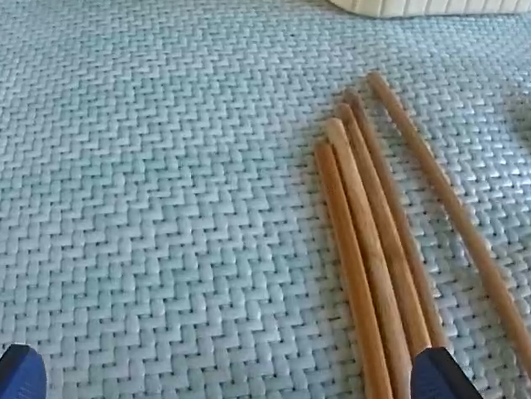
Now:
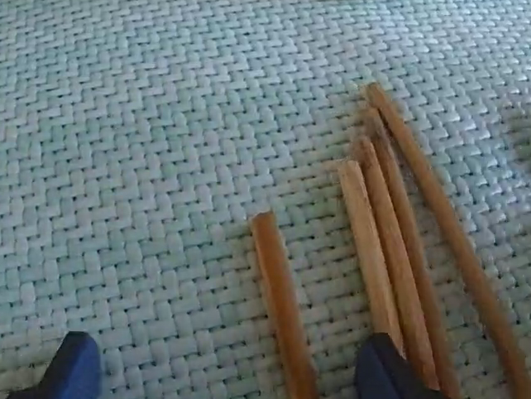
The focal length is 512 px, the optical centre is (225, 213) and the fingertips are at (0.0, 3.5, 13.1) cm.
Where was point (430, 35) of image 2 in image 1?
[432, 47]
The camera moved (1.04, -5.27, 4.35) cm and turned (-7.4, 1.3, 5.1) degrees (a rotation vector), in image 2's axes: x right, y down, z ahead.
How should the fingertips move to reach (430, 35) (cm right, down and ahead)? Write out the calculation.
Same point in image 1: (432, 47)
Lens distortion: too large to triangulate
Depth by eye ≈ 18.2 cm
Right of the camera ≈ 8.1 cm
Down from the camera ≈ -7.1 cm
Offset = (right, down, depth) - fingertips = (8.1, -7.1, 18.2) - (0.0, 3.5, 13.1) = (8.1, -10.6, 5.1) cm
Between the fingers? no
